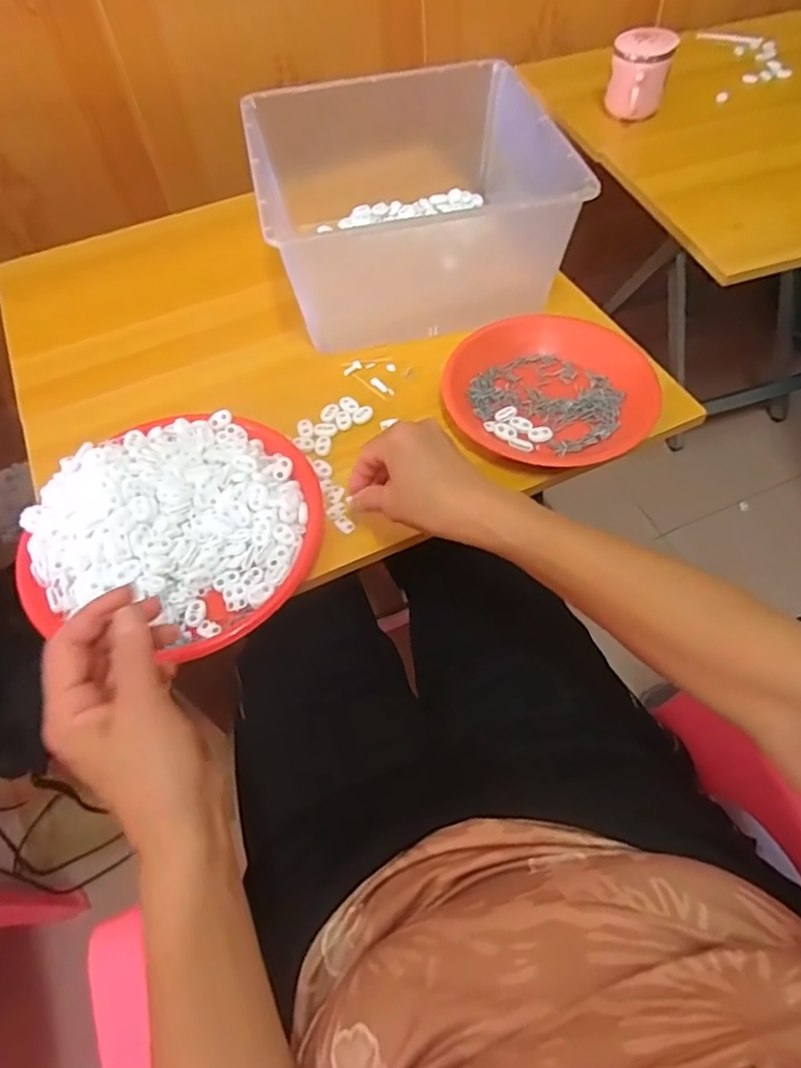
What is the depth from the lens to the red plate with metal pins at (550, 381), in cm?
60.0
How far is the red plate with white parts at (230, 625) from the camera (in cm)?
52.2
